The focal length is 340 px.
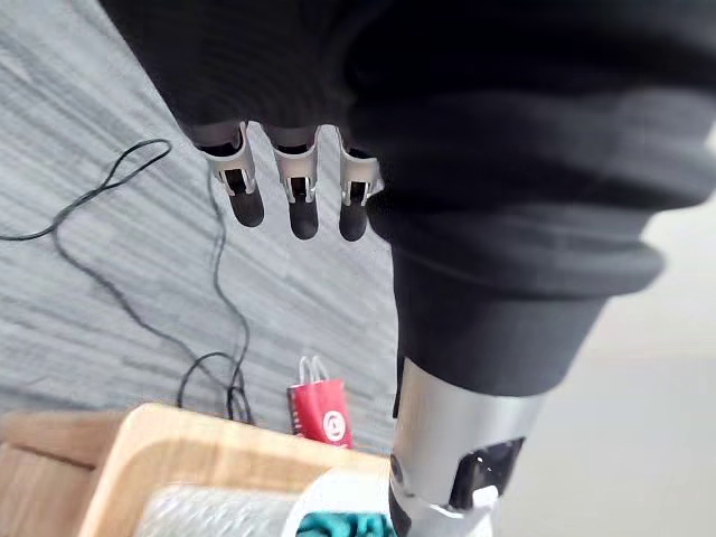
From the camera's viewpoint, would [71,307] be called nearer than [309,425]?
Yes

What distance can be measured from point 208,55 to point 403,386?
78 millimetres

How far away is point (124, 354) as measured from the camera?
56.4cm

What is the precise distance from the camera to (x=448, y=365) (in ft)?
0.20

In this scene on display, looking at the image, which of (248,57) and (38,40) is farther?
(38,40)

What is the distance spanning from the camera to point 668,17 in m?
0.04

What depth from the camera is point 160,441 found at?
0.22m

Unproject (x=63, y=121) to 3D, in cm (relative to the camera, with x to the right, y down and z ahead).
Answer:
(-49.5, -26.1, 55.3)

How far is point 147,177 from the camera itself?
0.65 meters

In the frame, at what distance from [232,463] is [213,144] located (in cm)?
24.1

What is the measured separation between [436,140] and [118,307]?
0.67 meters

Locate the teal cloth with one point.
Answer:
[341,526]

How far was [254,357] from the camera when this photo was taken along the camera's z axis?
767 millimetres

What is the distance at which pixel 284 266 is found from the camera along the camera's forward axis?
88.5 centimetres

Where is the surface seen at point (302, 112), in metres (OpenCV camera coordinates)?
(-0.014, -0.038, 0.077)

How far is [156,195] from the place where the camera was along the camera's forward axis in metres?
0.66

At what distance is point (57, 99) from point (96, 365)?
0.44m

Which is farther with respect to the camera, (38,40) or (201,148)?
(38,40)
